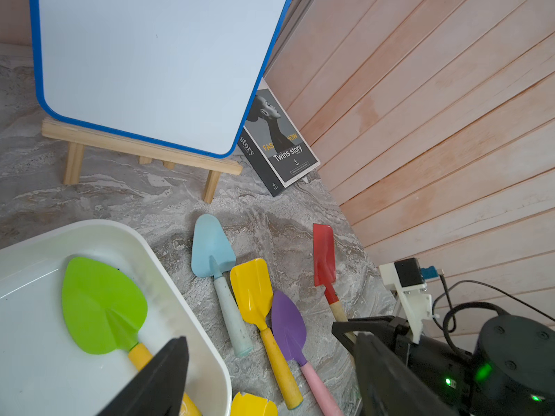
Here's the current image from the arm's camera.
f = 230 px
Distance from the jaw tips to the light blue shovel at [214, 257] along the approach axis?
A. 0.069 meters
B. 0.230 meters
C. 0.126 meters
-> B
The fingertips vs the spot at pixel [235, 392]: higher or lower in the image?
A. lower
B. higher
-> B
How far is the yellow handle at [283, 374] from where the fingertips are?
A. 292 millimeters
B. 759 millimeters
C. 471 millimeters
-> A
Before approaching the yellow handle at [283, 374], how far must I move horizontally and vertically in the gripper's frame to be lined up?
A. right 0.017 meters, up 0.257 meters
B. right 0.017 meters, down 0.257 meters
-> B
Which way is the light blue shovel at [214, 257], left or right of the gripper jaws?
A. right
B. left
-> B
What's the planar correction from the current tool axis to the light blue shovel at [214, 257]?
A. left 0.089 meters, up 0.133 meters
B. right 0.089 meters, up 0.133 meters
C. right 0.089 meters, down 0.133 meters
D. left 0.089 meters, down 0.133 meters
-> D
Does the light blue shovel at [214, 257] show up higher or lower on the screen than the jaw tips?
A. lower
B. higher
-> B
